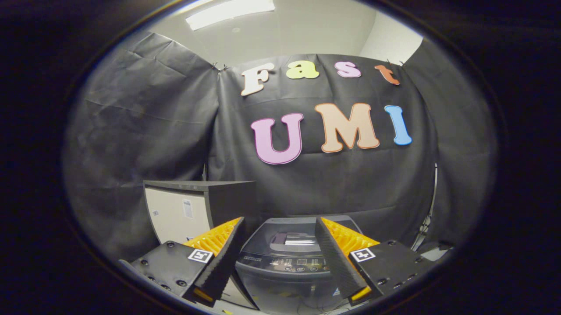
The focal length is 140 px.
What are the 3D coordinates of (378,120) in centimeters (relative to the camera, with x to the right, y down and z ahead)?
(45.2, -23.4, 54.7)

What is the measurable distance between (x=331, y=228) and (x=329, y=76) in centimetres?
82.3

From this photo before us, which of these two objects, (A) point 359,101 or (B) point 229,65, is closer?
(A) point 359,101

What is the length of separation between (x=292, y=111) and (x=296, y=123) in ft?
0.25

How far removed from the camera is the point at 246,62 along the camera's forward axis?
2.573ft

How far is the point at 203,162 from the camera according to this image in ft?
2.54

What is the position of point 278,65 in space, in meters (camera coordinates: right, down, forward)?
(-0.031, -0.719, 0.713)

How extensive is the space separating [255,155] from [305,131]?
270 millimetres

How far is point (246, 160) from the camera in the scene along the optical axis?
27.12 inches

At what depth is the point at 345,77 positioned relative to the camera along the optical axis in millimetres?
599

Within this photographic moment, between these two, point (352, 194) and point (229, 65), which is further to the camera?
point (229, 65)

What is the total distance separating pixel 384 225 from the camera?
1.579 feet

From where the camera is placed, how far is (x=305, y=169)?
2.008 feet

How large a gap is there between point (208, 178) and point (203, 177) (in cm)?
6.3

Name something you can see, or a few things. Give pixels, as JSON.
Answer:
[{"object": "boxy cabinet", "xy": [193, 210]}, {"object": "control panel", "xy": [285, 264]}]

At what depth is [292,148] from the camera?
63.0 centimetres

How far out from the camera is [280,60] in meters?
0.71
